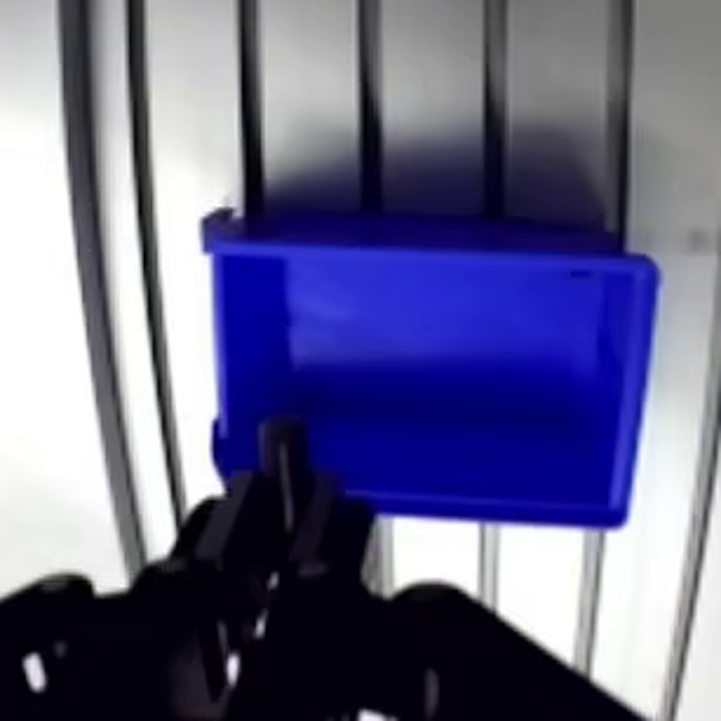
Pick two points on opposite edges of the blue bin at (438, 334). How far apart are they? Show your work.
Real span ≈ 16.6 cm
Edges: (219, 352), (643, 382)
Span in pixels = √((643 - 219)² + (382 - 352)²) = 425 px
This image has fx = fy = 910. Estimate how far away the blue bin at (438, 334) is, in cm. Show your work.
Distance from the camera = focal length · real span / span in pixels = 910 · 16.6 / 425 = 35.5 cm
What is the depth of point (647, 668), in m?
0.45
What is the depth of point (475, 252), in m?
0.29
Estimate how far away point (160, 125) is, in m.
0.35
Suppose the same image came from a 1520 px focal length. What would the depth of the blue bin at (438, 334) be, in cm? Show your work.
Distance from the camera = focal length · real span / span in pixels = 1520 · 16.6 / 425 = 59.4 cm
